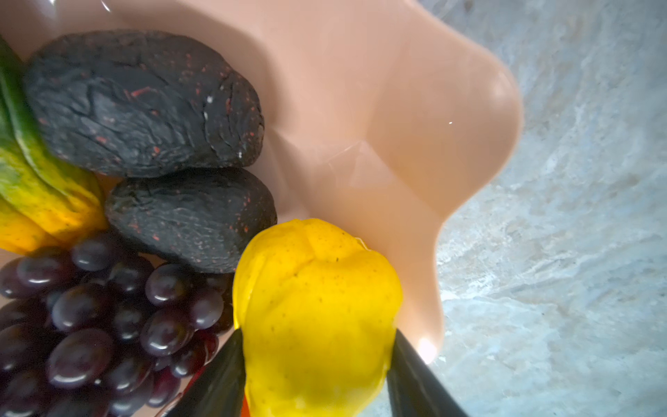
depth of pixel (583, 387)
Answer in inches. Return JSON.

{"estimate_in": 8.9}

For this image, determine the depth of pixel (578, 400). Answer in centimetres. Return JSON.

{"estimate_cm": 23.3}

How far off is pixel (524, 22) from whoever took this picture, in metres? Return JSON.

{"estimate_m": 0.116}

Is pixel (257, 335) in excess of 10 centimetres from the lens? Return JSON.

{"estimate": false}

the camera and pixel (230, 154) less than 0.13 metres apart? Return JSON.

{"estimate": true}

